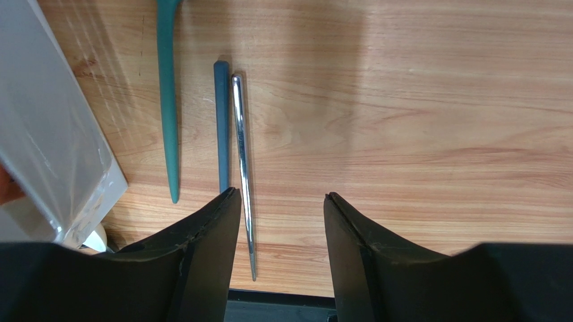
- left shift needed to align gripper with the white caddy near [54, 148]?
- Yes.
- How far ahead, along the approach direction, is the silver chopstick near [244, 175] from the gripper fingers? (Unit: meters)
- Around 0.032m.
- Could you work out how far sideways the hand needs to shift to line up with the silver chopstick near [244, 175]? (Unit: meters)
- 0.025m left.
